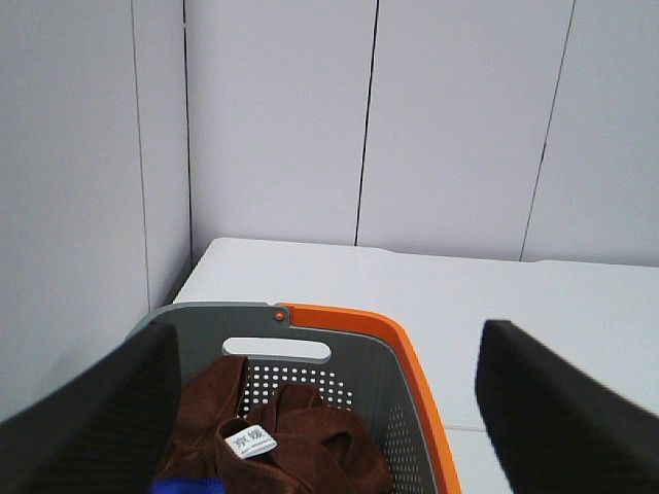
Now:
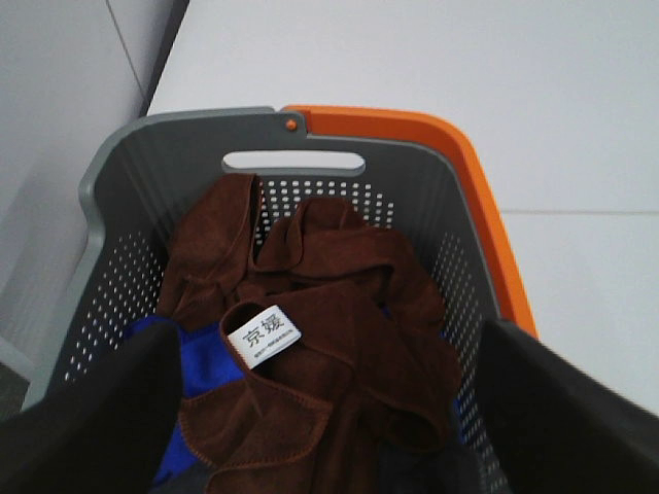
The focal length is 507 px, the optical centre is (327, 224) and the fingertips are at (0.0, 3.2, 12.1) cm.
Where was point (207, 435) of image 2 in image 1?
out of view
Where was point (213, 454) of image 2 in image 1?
out of view
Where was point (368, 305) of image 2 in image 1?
[328, 457]
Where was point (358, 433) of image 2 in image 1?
out of view
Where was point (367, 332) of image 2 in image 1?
[326, 474]
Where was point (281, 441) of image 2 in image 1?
out of view
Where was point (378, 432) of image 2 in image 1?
out of view
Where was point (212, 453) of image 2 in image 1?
out of view
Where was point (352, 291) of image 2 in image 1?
[316, 443]
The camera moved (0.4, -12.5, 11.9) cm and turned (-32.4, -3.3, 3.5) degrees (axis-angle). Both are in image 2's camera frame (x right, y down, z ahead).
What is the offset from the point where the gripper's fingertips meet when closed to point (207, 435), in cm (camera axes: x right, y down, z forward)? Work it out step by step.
In image 1: out of view, so can't triangulate
Depth by eye: about 31.4 cm
Right of the camera = (x - centre x) * depth / focal length = (207 - 327) * 31.4 / 507 = -7.4 cm
Down from the camera = (y - centre y) * depth / focal length = (435 - 224) * 31.4 / 507 = 13.1 cm
Offset = (right, down, depth) - fingertips = (-7.4, 13.1, 31.4) - (0.0, 3.2, 12.1) = (-7.4, 9.9, 19.3) cm
Between the fingers? no
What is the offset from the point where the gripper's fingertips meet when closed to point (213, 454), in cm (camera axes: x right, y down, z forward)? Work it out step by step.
In image 1: out of view, so can't triangulate
Depth by eye: about 30.8 cm
Right of the camera: about -6.8 cm
Down from the camera: about 13.8 cm
Offset = (right, down, depth) - fingertips = (-6.8, 13.8, 30.8) - (0.0, 3.2, 12.1) = (-6.8, 10.6, 18.7) cm
Between the fingers? no
